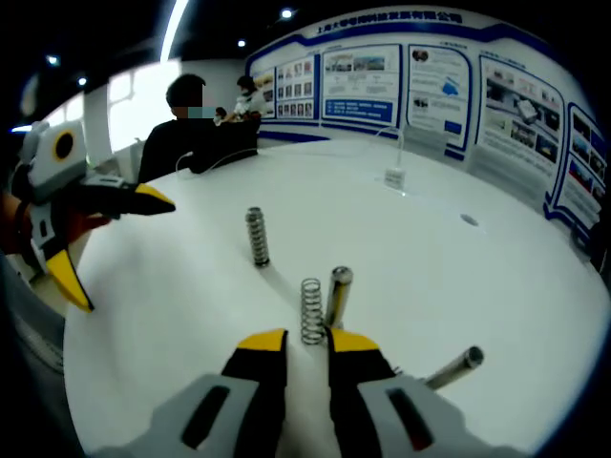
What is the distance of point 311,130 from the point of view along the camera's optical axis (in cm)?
274.5

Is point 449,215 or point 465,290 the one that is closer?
point 465,290

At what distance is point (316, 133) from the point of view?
269.1 cm

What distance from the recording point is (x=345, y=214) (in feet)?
0.893

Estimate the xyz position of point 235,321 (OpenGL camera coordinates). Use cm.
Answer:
(-5.5, -6.4, -13.4)

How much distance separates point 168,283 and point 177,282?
1.1cm

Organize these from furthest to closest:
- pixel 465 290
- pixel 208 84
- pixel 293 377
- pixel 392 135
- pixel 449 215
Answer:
pixel 208 84 → pixel 392 135 → pixel 449 215 → pixel 465 290 → pixel 293 377

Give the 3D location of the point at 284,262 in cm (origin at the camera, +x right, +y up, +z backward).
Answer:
(-2.4, -2.6, -19.0)

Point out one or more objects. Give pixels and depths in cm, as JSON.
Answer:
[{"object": "loose spring", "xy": [310, 309], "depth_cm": 14.6}, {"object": "bare pin", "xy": [336, 297], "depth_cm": 10.4}]

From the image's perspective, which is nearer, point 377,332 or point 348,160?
point 377,332

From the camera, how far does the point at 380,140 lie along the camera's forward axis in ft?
6.633

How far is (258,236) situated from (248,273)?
0.126ft

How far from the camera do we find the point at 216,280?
6.60 inches

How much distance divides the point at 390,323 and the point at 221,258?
16.9 centimetres

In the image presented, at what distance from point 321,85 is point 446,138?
185.3 cm

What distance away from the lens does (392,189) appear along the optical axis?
1.186 feet

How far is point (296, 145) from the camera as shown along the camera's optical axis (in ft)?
2.426

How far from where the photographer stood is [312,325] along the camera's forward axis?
0.440ft
